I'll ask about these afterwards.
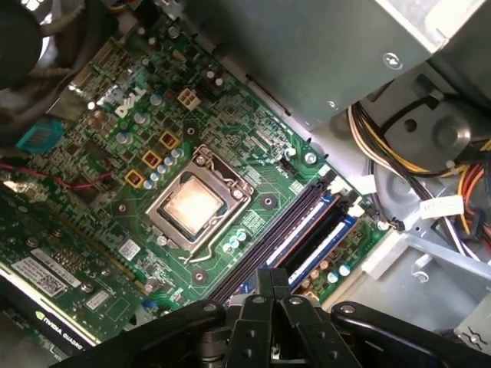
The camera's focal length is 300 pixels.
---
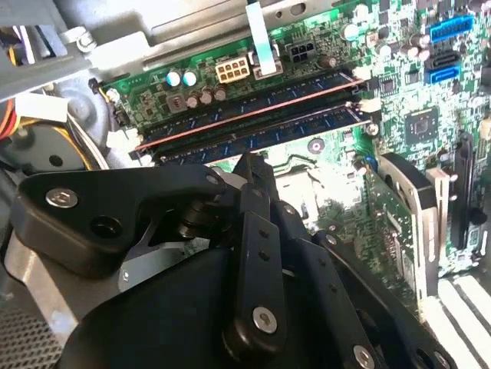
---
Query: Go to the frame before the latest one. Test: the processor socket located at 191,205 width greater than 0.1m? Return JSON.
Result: {"answer": false}
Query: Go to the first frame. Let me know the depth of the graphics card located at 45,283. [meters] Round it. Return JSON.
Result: {"answer_m": 0.16}
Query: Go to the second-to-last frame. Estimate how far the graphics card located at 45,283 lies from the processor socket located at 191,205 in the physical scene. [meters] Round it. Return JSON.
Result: {"answer_m": 0.10}
